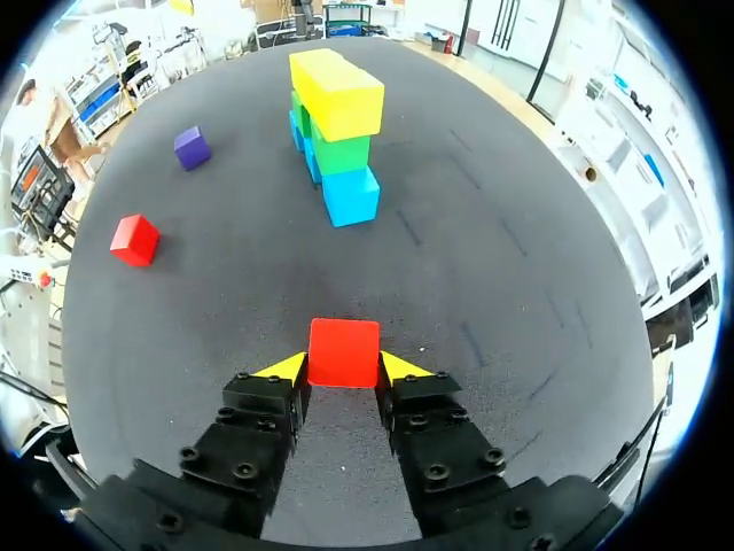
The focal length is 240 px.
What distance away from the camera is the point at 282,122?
0.717 feet

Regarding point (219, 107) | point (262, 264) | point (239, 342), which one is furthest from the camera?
point (219, 107)

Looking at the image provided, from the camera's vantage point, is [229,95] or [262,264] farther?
[229,95]

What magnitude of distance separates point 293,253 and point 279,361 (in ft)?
0.222

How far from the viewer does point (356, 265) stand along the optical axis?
0.149 meters

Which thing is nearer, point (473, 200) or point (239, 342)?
point (239, 342)

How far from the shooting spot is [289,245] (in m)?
0.155

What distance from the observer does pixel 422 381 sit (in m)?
0.073

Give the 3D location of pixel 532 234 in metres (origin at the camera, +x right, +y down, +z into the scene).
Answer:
(0.156, -0.028, 0.165)

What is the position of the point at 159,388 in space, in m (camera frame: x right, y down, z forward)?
(-0.128, 0.081, 0.108)

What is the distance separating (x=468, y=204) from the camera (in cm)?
17.4

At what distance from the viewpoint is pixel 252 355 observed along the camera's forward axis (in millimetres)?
124

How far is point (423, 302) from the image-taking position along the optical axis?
140 mm

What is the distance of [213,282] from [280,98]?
0.251 metres

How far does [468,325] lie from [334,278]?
8.8 centimetres

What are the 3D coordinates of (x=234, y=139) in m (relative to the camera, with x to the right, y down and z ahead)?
(-0.123, -0.134, 0.208)

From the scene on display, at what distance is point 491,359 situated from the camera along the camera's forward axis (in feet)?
0.407

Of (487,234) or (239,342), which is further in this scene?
(487,234)

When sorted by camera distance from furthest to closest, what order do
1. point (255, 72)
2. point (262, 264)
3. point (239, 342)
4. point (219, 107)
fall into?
1. point (255, 72)
2. point (219, 107)
3. point (262, 264)
4. point (239, 342)

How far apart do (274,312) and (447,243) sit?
121 mm

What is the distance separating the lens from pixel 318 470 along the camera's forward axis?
0.097m

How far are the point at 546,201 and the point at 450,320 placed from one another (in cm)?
18.2

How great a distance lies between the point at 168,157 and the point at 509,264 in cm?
36.1
